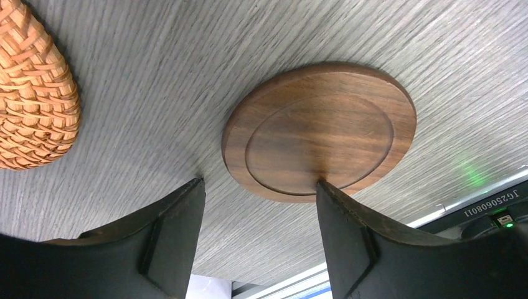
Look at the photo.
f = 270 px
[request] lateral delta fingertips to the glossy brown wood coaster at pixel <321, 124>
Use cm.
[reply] right: 2.7 cm
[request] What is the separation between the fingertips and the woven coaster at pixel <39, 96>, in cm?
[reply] 10.2 cm
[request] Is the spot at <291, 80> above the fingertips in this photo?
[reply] yes
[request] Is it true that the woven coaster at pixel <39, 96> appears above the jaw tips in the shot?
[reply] yes
